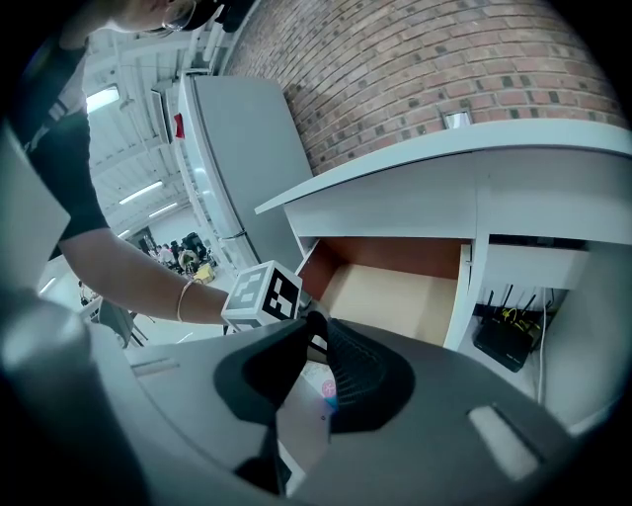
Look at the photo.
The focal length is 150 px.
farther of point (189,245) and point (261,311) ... Point (189,245).
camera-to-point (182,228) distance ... 411.9 centimetres.
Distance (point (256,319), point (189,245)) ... 503.0 centimetres.
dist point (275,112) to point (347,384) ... 104.2 centimetres.
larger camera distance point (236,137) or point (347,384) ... Point (236,137).
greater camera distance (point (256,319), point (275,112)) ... Point (275,112).
